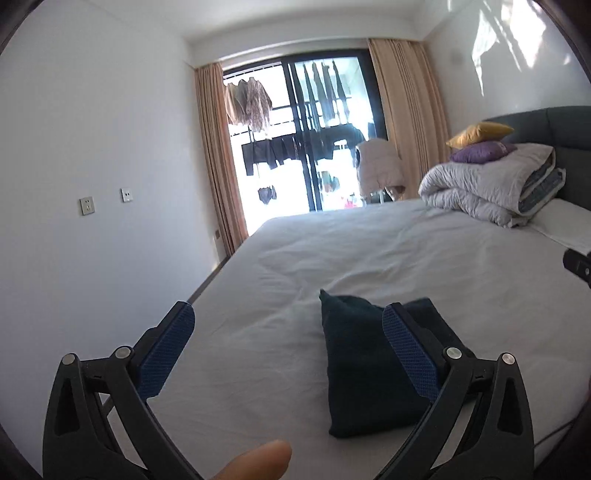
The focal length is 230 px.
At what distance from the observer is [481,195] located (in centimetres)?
86.1

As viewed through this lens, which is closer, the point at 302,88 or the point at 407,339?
the point at 407,339

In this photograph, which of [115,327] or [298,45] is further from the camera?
[298,45]

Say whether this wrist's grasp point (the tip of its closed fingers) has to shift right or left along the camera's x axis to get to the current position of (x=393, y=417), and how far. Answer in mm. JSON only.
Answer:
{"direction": "right", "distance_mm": 121}

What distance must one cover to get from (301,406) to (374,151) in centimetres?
219.4

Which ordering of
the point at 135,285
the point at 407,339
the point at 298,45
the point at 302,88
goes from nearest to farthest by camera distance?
the point at 407,339 < the point at 135,285 < the point at 298,45 < the point at 302,88

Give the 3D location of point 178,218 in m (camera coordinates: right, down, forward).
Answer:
(-0.870, -0.143, 1.631)

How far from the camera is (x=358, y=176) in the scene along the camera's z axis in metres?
2.099

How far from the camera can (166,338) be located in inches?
3.02

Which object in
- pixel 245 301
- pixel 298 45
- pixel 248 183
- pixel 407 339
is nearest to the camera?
pixel 407 339

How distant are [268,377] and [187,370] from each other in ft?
0.507

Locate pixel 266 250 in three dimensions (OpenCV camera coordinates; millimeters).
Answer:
(-100, 58, 938)

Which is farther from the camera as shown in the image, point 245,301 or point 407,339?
point 245,301

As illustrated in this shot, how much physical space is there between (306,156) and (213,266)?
5.107ft

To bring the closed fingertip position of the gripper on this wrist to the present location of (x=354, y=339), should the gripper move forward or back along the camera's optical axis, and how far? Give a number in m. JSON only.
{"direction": "forward", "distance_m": 0.180}

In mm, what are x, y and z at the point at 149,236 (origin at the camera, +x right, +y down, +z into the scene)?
(-902, 0, 1269)

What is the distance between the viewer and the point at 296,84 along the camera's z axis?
2.254 metres

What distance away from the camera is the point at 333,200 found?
11.094ft

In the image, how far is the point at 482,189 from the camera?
2.711 feet

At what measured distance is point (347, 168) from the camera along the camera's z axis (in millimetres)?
3255

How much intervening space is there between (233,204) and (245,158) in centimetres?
140.1

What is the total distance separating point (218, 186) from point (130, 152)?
1175 millimetres

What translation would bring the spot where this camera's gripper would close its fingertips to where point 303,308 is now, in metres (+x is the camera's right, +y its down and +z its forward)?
(0.029, 0.125, 0.368)

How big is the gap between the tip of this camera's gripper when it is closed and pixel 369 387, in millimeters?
211

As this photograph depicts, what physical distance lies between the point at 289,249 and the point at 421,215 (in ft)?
2.572

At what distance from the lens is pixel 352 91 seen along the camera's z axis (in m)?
2.488

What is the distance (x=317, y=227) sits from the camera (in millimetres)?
1184
